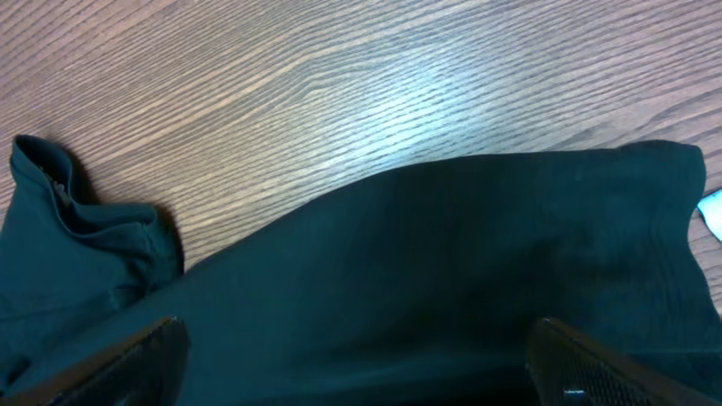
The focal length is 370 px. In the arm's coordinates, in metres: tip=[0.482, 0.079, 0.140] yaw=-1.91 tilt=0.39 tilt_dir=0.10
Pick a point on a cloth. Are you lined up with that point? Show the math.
Cloth: at (369, 306)
Where the gripper would land: (395, 242)
Gap right in the image ~ -0.016 m
Gap up in the image ~ -0.043 m
Image right, in the arm's axes = (cos(yaw), sin(yaw)) = (cos(-1.91), sin(-1.91)) = (-0.333, -0.943)
Image up, in the arm's axes = (-sin(yaw), cos(yaw)) = (0.943, -0.333)
Move = gap right * image right + gap up * image up = -0.016 * (-0.333, -0.943) + (-0.043) * (0.943, -0.333) = (-0.035, 0.029) m
Goal = tip + move = (0.482, 0.079) + (-0.035, 0.029) = (0.447, 0.108) m
Length of the move = sqrt((-0.035)**2 + 0.029**2) = 0.045 m
Lined up (within 0.02 m)? 0.045 >= 0.02, so no
